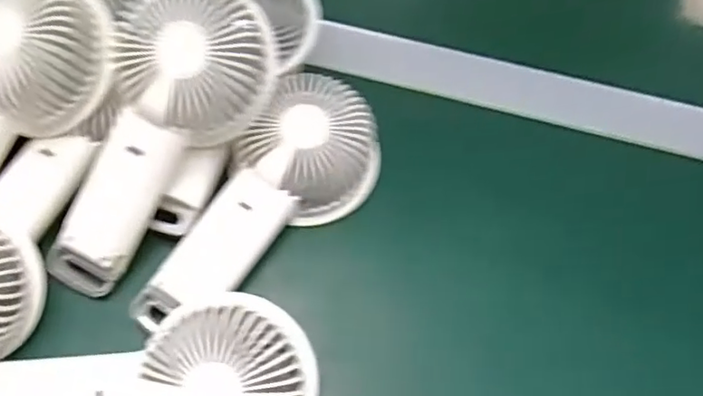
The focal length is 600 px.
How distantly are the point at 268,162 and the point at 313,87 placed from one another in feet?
0.179

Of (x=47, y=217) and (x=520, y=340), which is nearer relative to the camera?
(x=47, y=217)

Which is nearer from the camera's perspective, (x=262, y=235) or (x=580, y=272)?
(x=262, y=235)

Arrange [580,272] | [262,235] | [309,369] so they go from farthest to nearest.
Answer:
[580,272] > [262,235] > [309,369]

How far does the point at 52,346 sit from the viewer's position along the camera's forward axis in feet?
1.024

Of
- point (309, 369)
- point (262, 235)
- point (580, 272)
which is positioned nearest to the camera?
point (309, 369)

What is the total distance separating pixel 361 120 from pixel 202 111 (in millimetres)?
94

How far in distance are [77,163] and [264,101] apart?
0.115 metres

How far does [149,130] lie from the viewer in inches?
12.19

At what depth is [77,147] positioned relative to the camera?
1.101 ft

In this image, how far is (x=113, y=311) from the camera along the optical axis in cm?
32.7

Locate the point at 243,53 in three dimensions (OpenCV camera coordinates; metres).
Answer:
(-0.058, -0.076, 0.317)

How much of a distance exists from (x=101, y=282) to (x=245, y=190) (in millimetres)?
97

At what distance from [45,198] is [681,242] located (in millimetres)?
547

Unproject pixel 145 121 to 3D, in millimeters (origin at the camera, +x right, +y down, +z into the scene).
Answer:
(-109, -41, 309)

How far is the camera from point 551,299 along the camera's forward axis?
2.227 feet

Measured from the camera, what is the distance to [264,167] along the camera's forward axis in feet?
1.114

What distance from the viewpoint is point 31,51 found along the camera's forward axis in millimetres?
299

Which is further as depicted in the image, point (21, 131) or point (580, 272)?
point (580, 272)

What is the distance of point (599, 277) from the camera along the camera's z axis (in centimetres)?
65.4

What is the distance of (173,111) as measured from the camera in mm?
305

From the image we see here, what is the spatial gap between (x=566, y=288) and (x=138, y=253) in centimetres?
48.8

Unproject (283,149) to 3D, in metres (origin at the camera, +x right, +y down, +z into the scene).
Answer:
(-0.040, -0.027, 0.341)
